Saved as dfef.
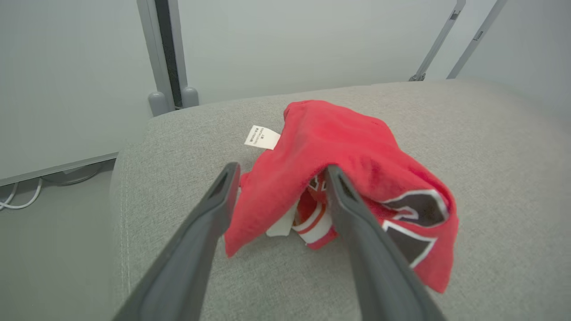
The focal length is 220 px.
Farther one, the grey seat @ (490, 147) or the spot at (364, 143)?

The grey seat @ (490, 147)

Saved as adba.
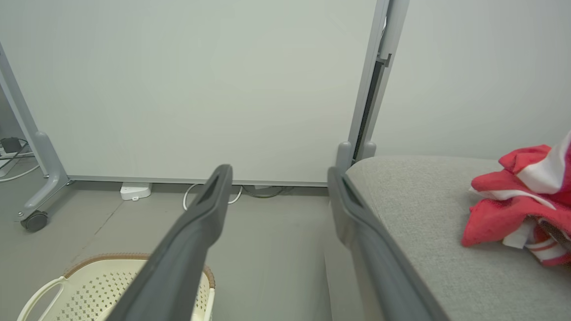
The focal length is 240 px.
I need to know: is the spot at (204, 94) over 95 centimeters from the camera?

No

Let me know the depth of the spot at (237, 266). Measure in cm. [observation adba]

63.2 centimeters

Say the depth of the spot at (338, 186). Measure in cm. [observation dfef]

9.1 centimeters

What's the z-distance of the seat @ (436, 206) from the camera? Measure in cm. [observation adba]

33.2 centimeters

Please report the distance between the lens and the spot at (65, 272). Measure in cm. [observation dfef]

43.0 centimeters

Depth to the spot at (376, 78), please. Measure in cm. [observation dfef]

94.7 centimeters

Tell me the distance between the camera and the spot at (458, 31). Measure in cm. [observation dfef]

87.5 centimeters

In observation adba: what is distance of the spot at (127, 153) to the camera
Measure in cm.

74.4 centimeters

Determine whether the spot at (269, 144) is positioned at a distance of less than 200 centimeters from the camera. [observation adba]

Yes

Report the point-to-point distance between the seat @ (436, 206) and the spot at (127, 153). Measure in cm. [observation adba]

82.2 centimeters

